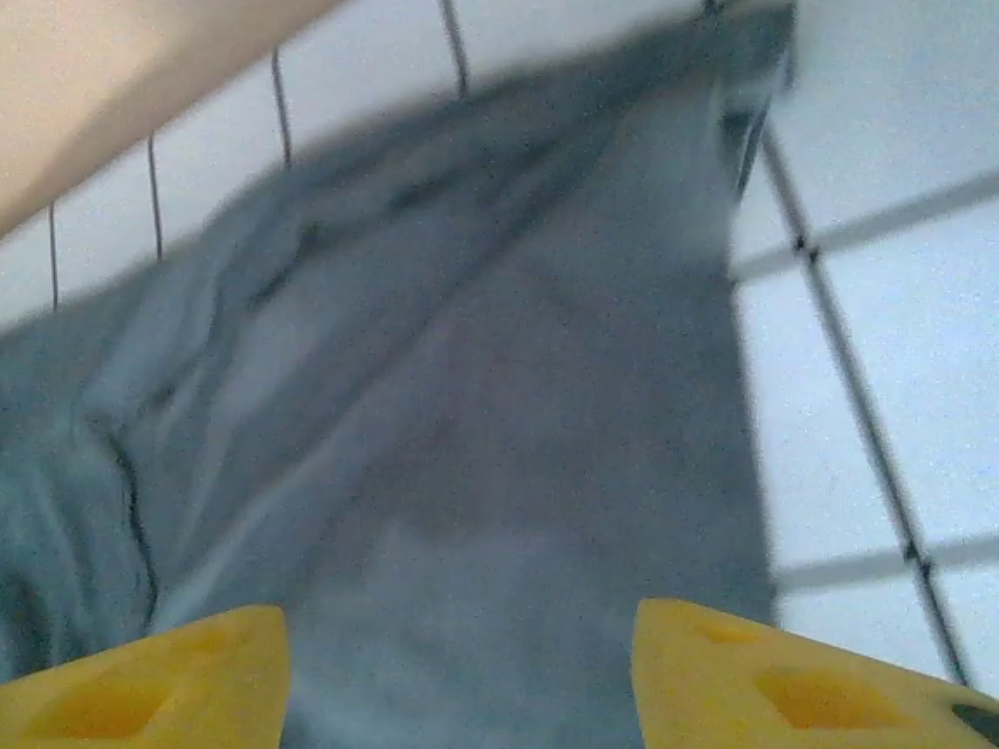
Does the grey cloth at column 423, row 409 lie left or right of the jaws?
Easy: left.
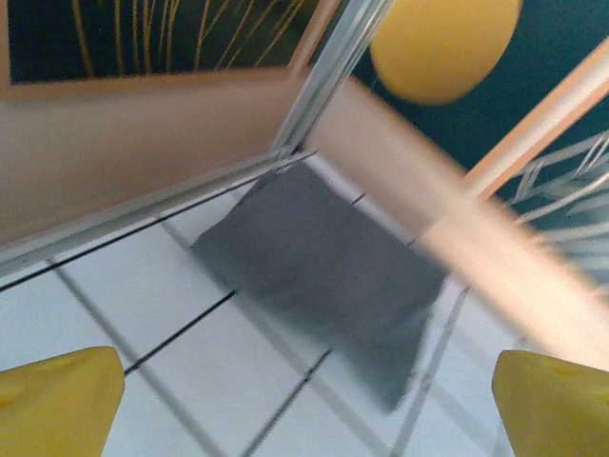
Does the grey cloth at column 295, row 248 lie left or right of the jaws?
Easy: left.
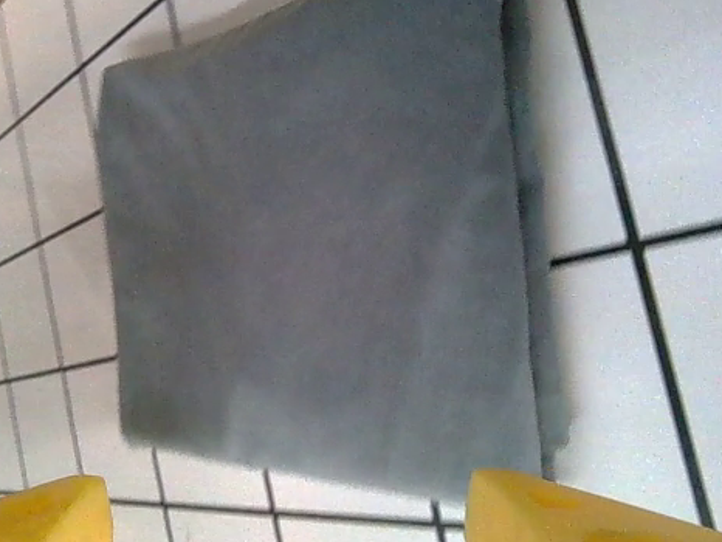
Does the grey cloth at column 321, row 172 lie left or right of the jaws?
Easy: right.
